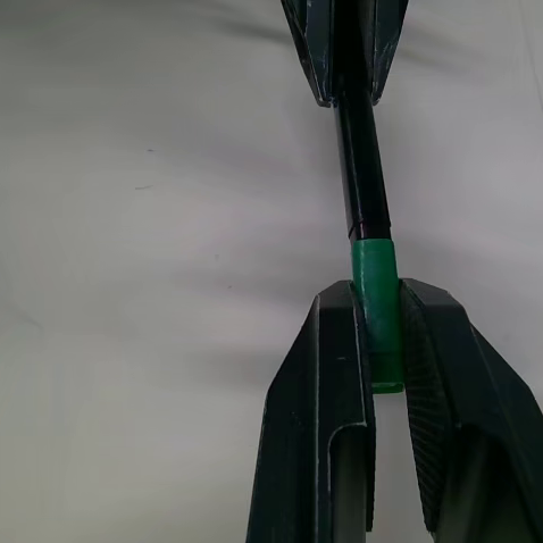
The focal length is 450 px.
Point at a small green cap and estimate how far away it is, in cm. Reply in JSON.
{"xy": [374, 274], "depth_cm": 9.6}
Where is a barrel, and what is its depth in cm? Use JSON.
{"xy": [362, 170], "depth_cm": 10.7}
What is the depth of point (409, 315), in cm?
8.5
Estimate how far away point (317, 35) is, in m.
0.11
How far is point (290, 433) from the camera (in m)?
0.06
